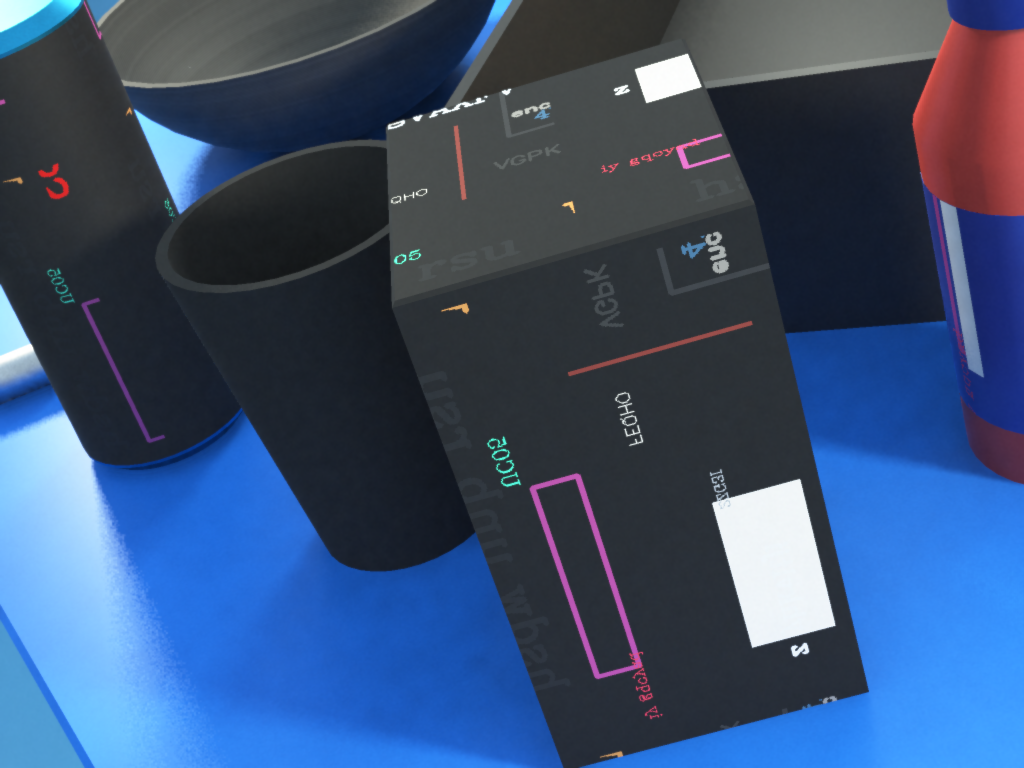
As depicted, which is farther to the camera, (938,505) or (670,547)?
(938,505)

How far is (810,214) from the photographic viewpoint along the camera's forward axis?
457 millimetres

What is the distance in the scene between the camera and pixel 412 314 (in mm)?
309

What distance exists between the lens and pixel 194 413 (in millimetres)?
505

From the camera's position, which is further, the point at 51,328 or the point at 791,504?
the point at 51,328

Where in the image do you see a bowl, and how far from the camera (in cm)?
(293,90), 61.3 cm

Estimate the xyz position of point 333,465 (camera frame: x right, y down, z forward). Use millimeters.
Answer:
(-42, 19, 421)

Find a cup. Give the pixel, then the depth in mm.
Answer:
(320, 348), 398 mm

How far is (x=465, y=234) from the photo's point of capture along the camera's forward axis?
1.052ft

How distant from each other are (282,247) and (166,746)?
0.13m

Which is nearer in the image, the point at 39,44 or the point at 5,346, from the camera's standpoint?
the point at 39,44

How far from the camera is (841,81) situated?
1.418ft

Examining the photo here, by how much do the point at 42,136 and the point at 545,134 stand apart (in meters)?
0.17

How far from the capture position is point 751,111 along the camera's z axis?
0.44m

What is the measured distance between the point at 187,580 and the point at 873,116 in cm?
21.1

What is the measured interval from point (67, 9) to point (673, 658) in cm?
23.2

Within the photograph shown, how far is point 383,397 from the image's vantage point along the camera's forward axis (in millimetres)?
410

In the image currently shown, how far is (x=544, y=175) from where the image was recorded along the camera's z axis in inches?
13.04

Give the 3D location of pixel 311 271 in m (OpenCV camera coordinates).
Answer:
(-0.044, -0.024, 0.386)
